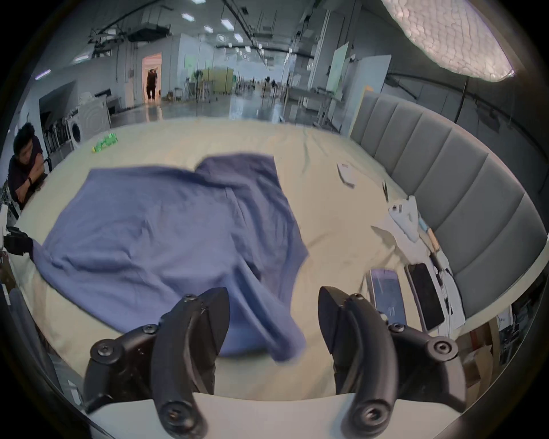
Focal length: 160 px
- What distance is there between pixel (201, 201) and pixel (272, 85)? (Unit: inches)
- About 266.6 inches.
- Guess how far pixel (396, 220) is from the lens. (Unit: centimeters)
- About 37.9 centimeters.
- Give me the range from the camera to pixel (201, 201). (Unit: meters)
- About 0.303 meters.
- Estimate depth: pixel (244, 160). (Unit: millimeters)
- About 373 millimeters.
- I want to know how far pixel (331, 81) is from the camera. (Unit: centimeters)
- About 273.0 centimeters.
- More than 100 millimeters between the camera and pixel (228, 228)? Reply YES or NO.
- YES.
